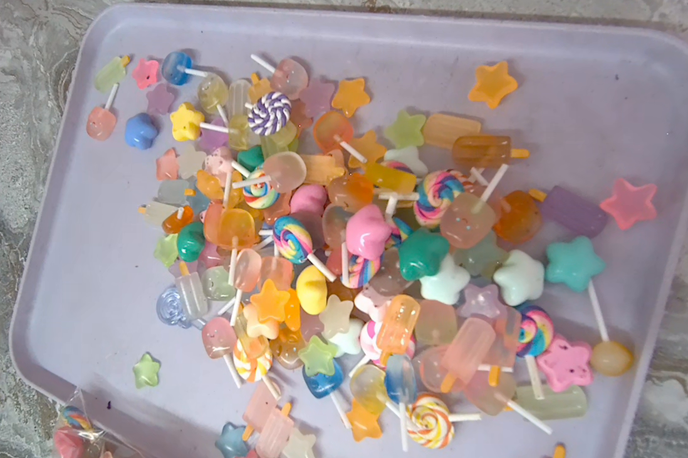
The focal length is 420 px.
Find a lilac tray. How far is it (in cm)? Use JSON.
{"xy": [609, 112], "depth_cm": 19.7}
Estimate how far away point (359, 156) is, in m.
0.228
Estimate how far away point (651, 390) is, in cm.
18.6
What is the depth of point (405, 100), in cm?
23.4
